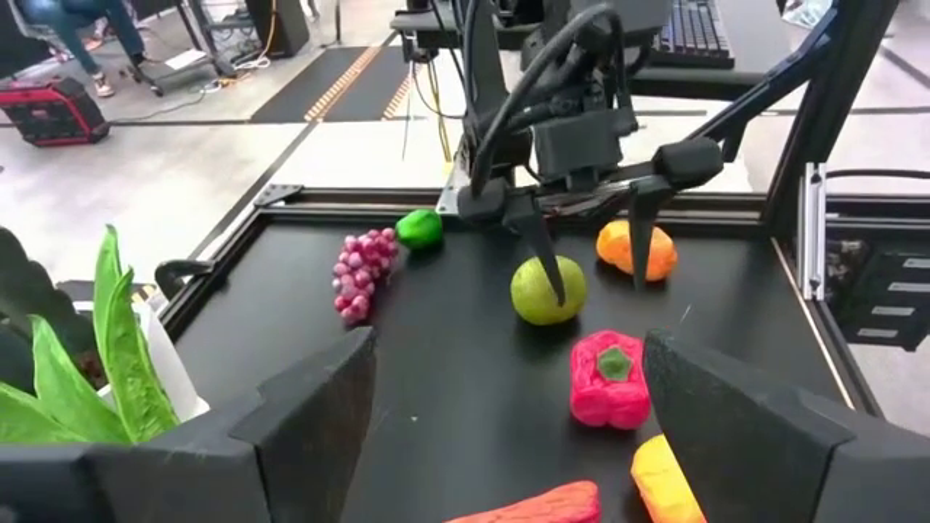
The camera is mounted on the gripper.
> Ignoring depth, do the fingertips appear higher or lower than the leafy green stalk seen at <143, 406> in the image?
higher
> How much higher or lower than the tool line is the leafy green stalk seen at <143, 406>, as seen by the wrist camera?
8 cm down
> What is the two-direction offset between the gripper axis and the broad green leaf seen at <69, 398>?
19 cm to the left; 7 cm down
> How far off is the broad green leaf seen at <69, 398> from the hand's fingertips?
22 cm
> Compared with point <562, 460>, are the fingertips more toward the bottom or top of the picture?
top
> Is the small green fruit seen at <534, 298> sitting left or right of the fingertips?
right
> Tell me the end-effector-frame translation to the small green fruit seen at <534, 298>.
5 cm to the right; 14 cm down; 34 cm forward
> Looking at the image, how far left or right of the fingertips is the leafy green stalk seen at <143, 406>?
16 cm to the left
